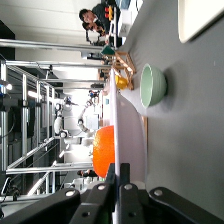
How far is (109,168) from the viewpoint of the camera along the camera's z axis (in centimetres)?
14.9

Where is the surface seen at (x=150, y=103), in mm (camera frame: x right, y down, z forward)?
(111, -24, 519)

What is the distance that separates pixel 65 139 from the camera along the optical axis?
2.625 metres

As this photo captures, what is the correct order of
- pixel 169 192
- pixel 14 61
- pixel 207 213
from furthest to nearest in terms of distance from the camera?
pixel 14 61
pixel 169 192
pixel 207 213

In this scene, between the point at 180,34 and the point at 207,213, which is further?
the point at 180,34

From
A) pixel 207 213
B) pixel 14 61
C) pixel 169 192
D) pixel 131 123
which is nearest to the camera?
pixel 207 213

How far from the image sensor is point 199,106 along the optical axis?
35.7 centimetres

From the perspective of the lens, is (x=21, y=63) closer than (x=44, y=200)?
No

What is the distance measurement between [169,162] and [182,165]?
7.6 cm

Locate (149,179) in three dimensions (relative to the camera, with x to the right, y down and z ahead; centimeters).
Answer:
(14.6, 26.1, 68.6)

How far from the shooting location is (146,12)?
73.8cm

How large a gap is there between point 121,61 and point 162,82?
610mm

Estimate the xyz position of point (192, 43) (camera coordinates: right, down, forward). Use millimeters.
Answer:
(177, -153, 385)

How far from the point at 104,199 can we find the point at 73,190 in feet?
0.076

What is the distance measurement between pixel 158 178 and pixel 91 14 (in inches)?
124.44

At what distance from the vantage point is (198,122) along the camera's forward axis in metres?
0.362

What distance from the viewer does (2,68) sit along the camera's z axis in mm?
1985

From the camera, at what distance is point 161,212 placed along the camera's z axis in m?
0.103

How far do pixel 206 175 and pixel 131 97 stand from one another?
0.733m

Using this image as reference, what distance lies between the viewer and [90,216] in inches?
3.37

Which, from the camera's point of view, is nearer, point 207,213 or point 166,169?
point 207,213

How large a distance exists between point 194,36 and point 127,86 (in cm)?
65.2

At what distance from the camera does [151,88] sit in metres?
0.585
